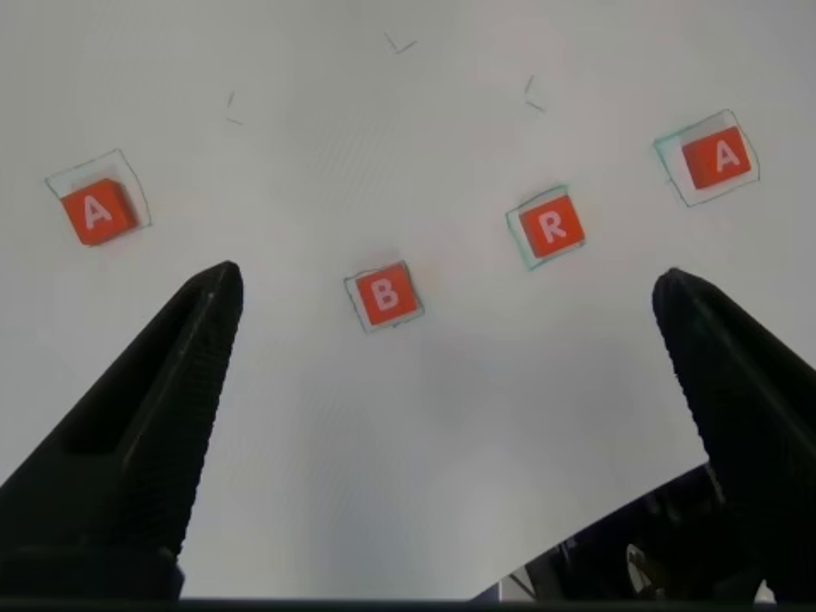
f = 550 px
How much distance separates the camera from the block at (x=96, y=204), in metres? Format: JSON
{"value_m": 0.316}
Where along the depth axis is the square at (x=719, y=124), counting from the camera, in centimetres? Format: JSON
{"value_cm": 35.1}
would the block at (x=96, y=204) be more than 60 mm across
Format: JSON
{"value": false}
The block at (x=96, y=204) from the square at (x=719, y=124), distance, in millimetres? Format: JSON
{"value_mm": 388}
